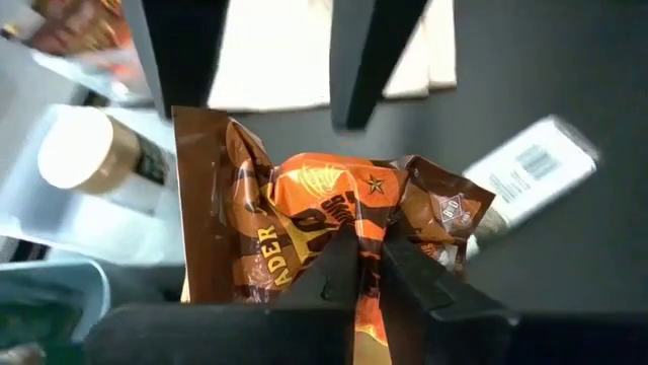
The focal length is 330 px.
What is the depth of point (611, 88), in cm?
24.7
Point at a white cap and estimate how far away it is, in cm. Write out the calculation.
Location: (77, 142)
Endpoints: (54, 186), (96, 109)
Size in the image = √((96 - 54)² + (186 - 109)²) = 88 px
True size ≈ 5.9 cm
Distance from the camera = focal length · true size / size in the image = 330 · 5.9 / 88 = 22.1 cm
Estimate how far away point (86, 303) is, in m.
0.309
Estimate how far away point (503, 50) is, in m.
0.282
